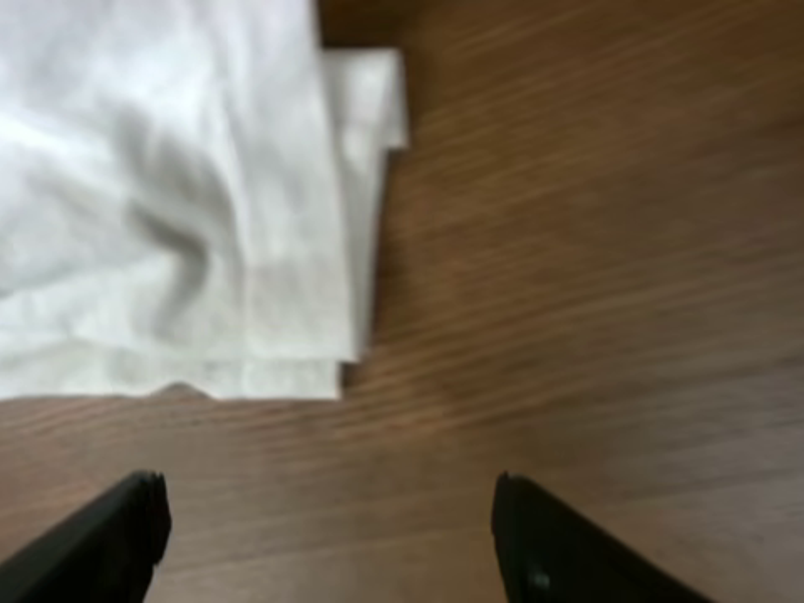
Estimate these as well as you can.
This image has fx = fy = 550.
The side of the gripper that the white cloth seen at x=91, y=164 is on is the left.
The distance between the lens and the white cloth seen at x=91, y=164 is 15.3 centimetres.
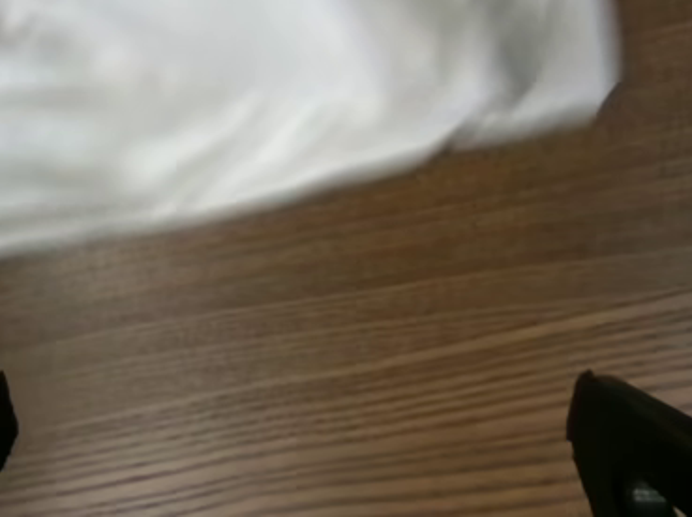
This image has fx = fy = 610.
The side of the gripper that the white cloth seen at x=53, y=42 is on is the left.
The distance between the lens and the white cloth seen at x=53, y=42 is 24.2 centimetres.
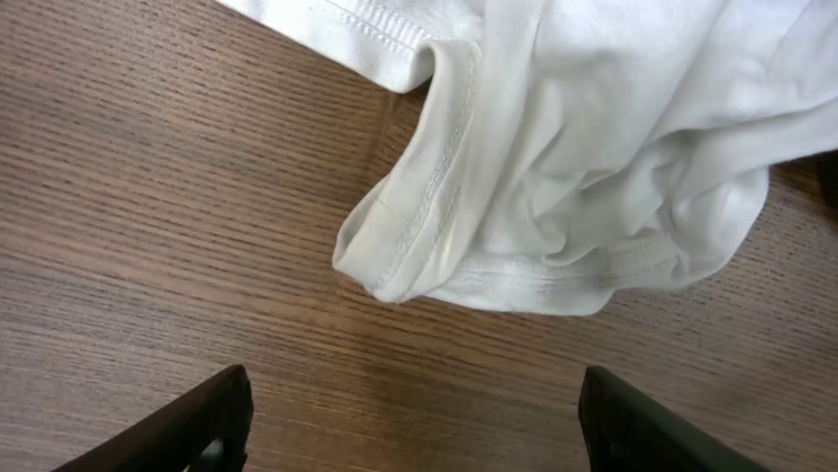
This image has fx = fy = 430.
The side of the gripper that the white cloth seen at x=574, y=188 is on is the right.
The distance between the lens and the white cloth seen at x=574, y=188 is 12.9 centimetres.
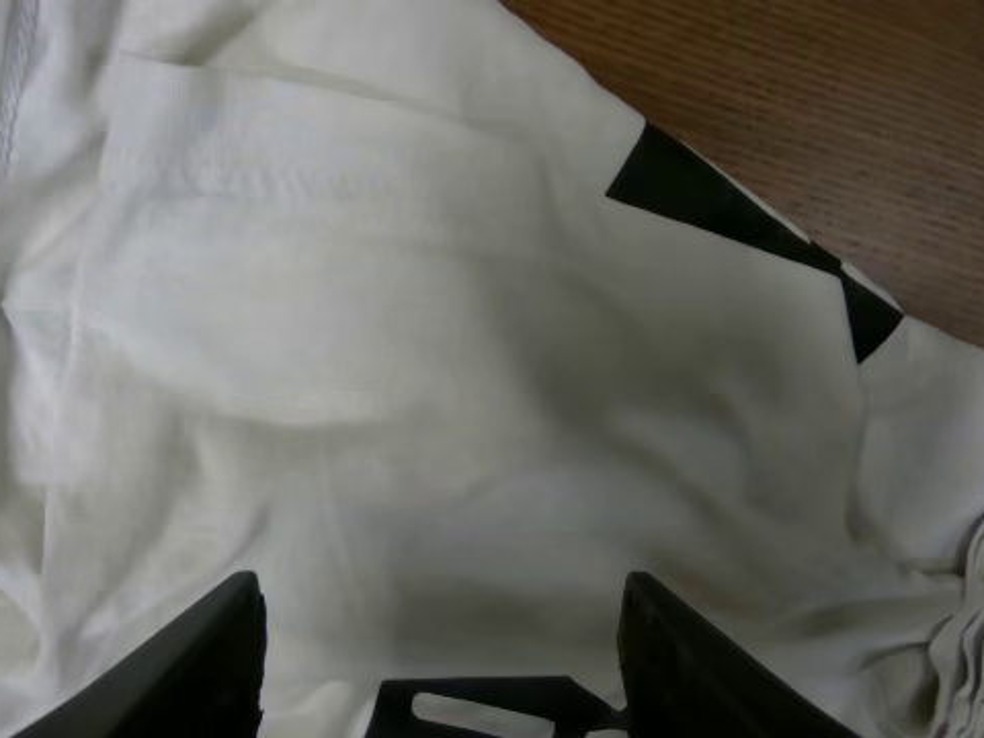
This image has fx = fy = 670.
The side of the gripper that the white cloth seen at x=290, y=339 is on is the left.
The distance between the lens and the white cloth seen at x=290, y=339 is 14.3 centimetres.
